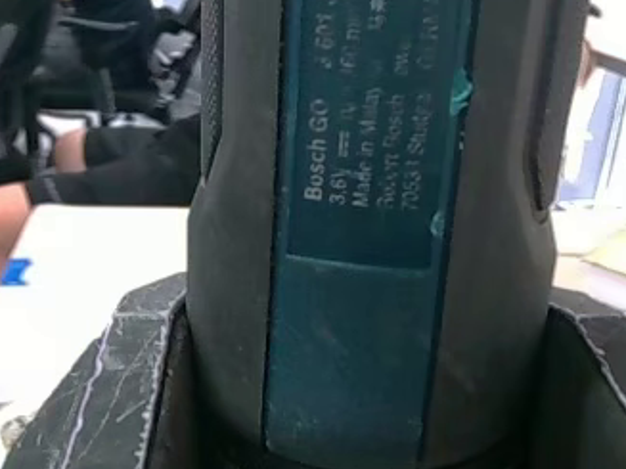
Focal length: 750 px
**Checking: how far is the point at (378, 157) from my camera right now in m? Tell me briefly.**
Approximately 0.063 metres.

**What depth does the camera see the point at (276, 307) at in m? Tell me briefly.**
About 0.069 metres.

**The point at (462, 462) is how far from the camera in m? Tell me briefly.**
Estimated at 0.074 metres.

